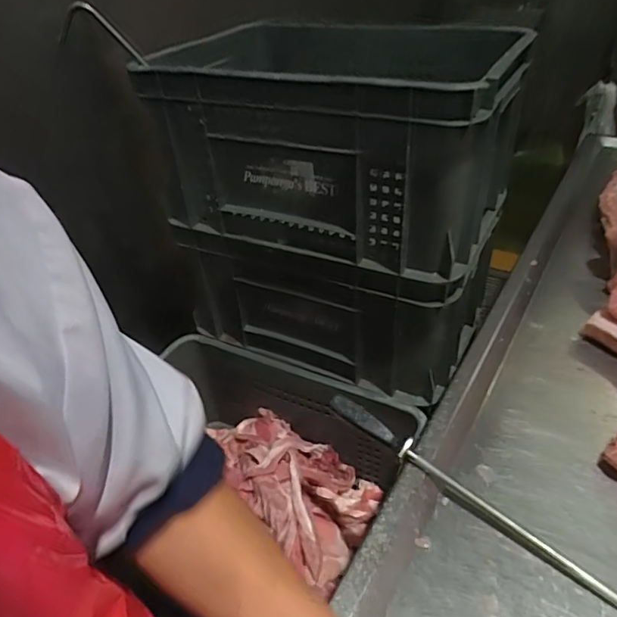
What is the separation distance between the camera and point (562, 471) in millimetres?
627

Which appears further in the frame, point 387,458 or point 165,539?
point 387,458

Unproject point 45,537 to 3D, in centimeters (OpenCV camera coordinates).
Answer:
(-12.2, 10.6, 23.1)

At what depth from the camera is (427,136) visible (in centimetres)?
56.2

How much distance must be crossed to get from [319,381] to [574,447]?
1.328 ft

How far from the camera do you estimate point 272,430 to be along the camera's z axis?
0.96 meters

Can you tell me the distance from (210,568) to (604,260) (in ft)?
3.07

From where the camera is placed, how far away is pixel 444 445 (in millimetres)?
654

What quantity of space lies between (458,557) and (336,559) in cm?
33.6

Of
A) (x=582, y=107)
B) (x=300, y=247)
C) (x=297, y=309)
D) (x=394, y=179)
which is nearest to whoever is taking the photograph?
(x=394, y=179)

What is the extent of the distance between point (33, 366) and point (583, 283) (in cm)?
97.4

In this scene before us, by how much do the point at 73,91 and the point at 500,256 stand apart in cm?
186.6

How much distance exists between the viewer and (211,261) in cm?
85.1

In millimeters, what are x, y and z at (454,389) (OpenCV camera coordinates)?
(207, 115, 704)

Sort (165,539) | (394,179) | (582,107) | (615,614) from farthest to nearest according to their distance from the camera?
(582,107) > (394,179) > (615,614) > (165,539)

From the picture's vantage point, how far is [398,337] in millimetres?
759

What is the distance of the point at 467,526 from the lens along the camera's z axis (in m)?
0.57

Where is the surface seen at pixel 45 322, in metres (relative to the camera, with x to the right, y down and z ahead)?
(-0.135, 0.007, 0.255)

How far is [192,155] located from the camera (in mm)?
723

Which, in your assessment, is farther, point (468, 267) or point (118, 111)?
point (118, 111)

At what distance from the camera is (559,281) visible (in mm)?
965

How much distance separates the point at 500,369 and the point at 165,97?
2.071 feet

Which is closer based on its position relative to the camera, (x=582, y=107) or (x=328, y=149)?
(x=328, y=149)
